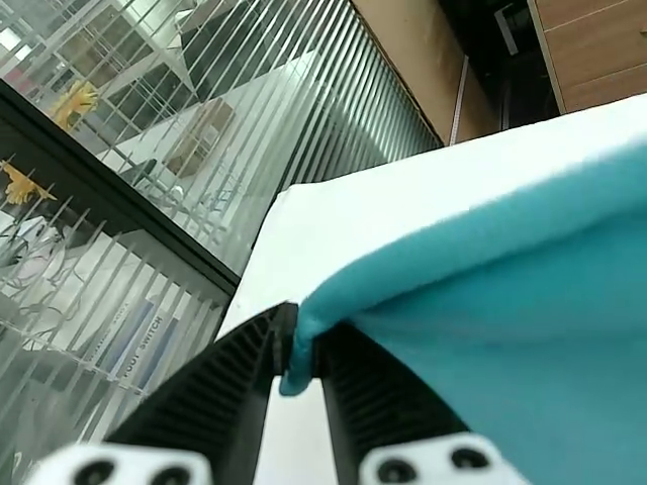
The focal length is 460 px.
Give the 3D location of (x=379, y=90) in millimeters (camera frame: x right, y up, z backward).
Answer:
(150, 409, -1223)

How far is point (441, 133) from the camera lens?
1.442 meters

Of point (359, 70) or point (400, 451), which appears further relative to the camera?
point (359, 70)

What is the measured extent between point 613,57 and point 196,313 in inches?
50.81

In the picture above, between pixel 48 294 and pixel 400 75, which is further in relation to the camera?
pixel 400 75

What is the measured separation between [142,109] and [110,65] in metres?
0.067

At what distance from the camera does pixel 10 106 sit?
0.465 meters

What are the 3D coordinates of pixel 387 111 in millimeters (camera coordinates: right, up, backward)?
(176, 360, -1249)

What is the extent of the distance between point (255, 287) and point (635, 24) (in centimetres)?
121.0

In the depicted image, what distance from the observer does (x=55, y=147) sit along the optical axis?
1.658ft

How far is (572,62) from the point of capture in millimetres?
1317

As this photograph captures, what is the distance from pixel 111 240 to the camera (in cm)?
59.1

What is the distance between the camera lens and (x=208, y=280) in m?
0.660

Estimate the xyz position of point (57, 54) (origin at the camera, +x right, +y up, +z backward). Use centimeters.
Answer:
(-32.9, 23.4, -56.5)

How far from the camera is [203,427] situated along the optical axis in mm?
84

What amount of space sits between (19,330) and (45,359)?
0.044 m

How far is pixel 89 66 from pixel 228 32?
0.963 ft

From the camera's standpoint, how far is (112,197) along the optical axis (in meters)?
0.558

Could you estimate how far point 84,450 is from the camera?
0.073m

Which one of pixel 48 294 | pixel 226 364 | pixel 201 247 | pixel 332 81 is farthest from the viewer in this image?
pixel 332 81

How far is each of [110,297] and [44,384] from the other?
122 mm

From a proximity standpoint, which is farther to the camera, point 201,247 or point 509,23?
point 509,23

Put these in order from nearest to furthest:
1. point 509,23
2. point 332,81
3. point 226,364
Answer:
point 226,364 < point 332,81 < point 509,23
